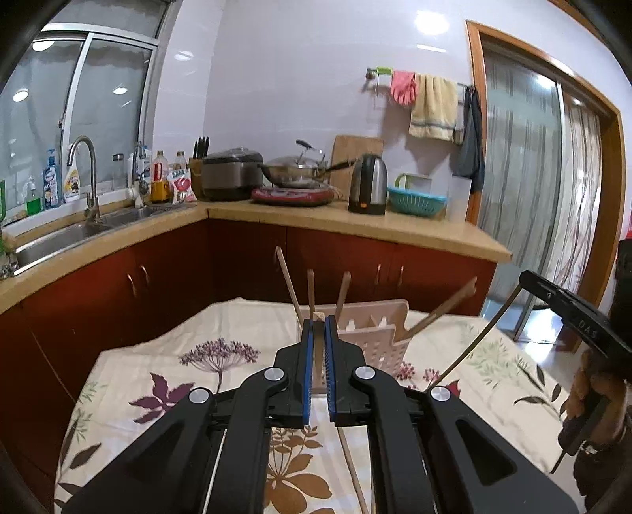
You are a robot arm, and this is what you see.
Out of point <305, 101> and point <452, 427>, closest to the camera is point <452, 427>.
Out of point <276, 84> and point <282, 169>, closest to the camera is point <282, 169>.
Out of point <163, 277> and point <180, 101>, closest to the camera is point <163, 277>.
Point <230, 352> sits 453 millimetres from the camera.
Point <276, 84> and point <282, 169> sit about 718 millimetres from each other.
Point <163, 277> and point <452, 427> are 871 millimetres apart.
